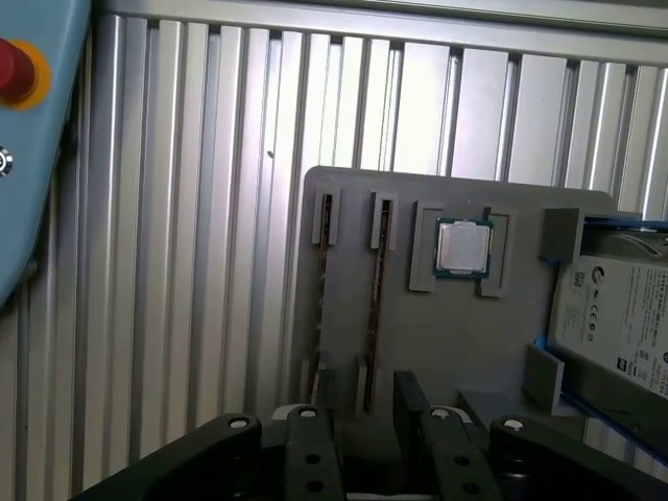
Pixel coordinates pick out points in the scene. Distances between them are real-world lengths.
The distance from the spot at pixel (187, 394) to the spot at pixel (617, 165) is 33.3 cm.
In this image, the depth of the spot at pixel (379, 387) is roughly 27.9 cm.
Between the spot at pixel (109, 432) and the spot at pixel (480, 386), the distance is 26.1 cm.
The distance between the lens and the spot at pixel (567, 196) is 27.1 cm.
In this image, the depth of the spot at pixel (109, 432) is roughly 28.7 cm.
